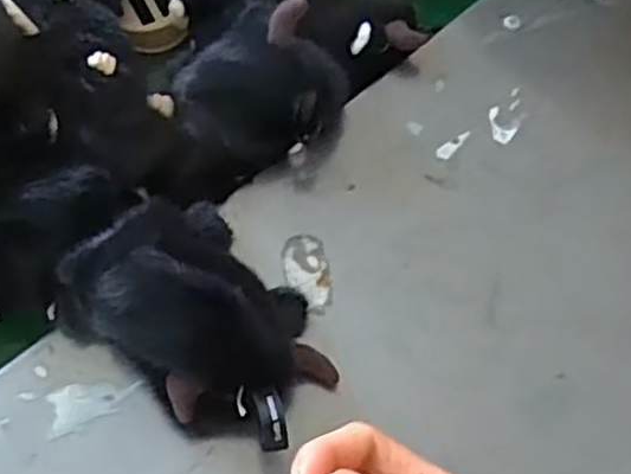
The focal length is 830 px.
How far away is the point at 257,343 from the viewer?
1.163 ft

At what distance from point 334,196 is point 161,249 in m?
0.10

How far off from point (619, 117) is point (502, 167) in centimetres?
8.1

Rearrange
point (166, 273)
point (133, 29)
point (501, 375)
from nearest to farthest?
point (166, 273) < point (501, 375) < point (133, 29)

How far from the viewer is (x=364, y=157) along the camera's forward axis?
44.7 centimetres

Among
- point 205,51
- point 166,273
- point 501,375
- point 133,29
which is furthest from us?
point 133,29

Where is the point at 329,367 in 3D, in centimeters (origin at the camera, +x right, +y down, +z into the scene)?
(0.6, 6.0, 38.0)

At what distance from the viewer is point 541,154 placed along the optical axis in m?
0.46

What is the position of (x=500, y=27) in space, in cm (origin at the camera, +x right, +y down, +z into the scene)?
(10.6, -12.1, 49.1)

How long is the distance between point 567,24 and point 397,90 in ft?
0.37

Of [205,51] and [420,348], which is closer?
[420,348]

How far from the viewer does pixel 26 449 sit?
1.186ft

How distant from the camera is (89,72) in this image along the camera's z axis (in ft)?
1.31

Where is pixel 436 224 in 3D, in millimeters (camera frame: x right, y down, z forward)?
(61, -6, 426)

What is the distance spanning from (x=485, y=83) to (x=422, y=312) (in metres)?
0.14

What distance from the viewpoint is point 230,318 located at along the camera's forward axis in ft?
1.16

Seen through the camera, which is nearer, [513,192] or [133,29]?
[513,192]

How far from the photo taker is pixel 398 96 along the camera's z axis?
1.524ft

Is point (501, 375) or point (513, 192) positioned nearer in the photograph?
point (501, 375)

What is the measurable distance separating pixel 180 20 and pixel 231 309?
0.685ft

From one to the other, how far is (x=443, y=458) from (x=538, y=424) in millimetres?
46

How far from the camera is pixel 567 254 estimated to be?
42.8cm

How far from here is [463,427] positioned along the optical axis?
37.7 centimetres
